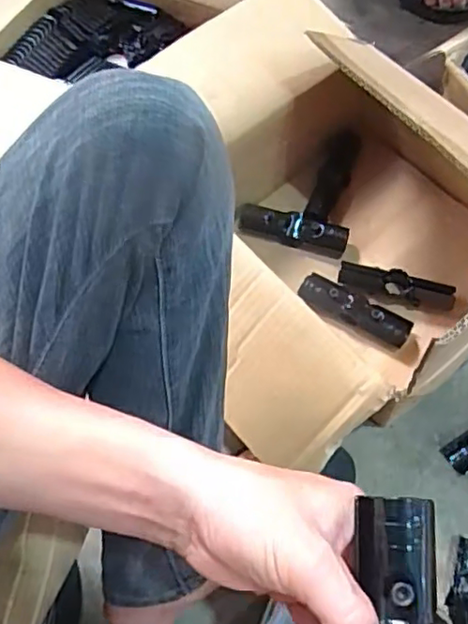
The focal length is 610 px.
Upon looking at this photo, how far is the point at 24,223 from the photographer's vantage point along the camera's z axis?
362mm

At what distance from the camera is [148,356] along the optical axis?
40.6cm

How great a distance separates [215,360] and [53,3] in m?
0.647

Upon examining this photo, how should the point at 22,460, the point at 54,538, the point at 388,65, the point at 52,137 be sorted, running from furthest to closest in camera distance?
the point at 388,65
the point at 54,538
the point at 52,137
the point at 22,460

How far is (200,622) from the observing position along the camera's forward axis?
586 mm

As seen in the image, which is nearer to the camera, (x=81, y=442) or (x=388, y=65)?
(x=81, y=442)

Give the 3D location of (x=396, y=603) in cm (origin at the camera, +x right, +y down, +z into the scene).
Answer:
(7.4, 13.0, 27.4)

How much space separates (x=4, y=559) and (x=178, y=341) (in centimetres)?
26.5

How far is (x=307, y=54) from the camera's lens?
2.156ft

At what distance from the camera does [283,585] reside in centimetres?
27.1

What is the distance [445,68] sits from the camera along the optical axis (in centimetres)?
66.5

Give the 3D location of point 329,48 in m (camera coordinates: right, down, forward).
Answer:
(0.094, -0.258, 0.574)

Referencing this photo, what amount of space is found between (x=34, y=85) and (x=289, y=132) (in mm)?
332

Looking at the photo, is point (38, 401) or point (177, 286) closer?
point (38, 401)

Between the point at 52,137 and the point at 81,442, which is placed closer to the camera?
the point at 81,442

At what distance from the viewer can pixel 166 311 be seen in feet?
1.284

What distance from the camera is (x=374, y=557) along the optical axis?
28.9cm

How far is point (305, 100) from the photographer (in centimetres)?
68.3

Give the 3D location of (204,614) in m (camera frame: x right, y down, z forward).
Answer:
(-0.025, 0.281, 0.588)

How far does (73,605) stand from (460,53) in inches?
27.78

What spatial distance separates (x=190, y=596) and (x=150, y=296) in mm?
293

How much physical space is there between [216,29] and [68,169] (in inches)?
16.74

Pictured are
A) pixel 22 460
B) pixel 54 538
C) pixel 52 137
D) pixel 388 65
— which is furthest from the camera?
pixel 388 65
